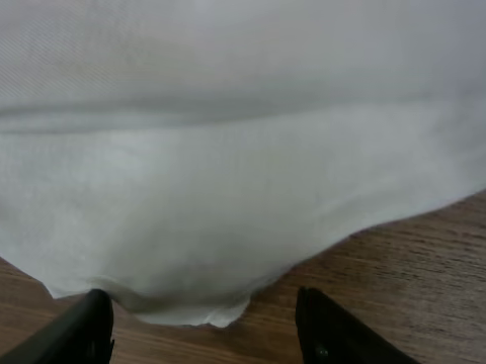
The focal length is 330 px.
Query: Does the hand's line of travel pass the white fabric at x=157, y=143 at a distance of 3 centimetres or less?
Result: No.
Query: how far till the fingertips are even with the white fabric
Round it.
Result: ~3 centimetres.
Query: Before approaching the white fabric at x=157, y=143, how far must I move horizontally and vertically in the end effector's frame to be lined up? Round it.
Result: 2 centimetres to the left / 4 centimetres up.
